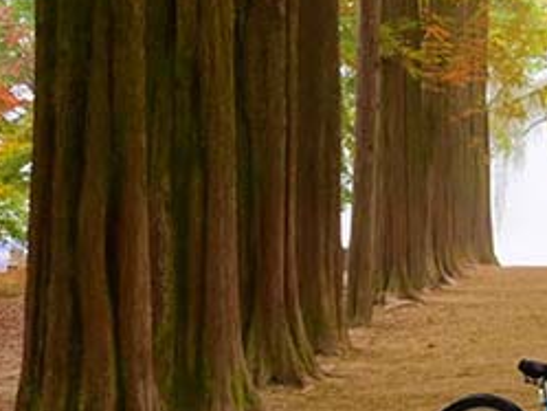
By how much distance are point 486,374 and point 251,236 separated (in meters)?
2.80

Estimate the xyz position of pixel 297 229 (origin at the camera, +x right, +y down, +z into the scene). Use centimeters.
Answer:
(24, 24, 1985)

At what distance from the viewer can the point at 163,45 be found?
14473 mm

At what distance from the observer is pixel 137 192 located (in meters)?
11.8

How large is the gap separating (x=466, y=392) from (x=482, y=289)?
20.6 meters

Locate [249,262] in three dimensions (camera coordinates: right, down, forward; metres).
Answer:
(-0.20, 0.49, 17.20)

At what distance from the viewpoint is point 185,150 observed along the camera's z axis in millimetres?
14674

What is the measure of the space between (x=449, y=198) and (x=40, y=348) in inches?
1188

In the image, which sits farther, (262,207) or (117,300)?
(262,207)

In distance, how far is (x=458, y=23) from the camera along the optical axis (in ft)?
124

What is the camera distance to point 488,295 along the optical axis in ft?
113

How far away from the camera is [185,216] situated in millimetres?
14795

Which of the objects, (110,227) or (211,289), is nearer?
(110,227)

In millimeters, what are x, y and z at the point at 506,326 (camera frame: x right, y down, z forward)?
(3009, 1579, 25659)

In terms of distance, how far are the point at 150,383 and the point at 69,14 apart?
87.6 inches

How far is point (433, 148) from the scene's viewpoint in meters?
38.6

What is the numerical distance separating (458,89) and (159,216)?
3141 centimetres

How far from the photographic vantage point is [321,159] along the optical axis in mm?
20610

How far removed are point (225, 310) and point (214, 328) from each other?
15cm

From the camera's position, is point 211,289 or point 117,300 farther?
point 211,289

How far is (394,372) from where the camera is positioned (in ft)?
62.8
